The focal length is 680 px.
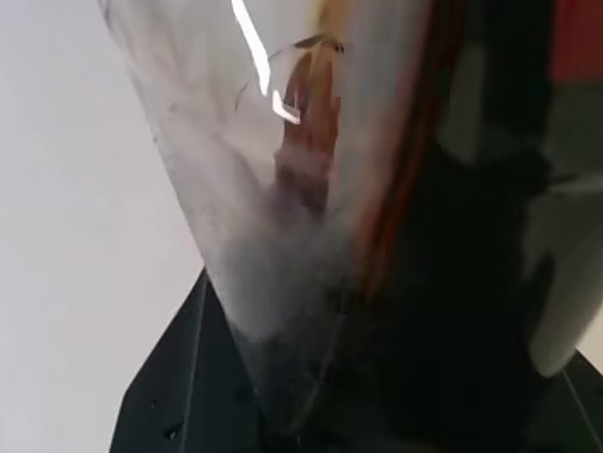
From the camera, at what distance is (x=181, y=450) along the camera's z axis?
0.062 metres

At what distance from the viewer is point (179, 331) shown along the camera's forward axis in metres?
0.074

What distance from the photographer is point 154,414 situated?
0.065 metres

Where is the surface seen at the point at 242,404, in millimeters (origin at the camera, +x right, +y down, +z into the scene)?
(-6, 17, 66)

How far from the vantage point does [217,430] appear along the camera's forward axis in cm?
6.4

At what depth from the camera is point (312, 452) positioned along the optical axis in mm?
65

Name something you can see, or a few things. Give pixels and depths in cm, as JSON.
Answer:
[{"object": "bottle", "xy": [423, 111], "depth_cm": 6.2}]

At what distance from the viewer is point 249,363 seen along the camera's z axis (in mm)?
69

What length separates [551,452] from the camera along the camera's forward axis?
0.223ft

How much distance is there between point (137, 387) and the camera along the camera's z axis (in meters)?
0.069

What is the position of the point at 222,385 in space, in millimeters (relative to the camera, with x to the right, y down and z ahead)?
(-8, 16, 68)
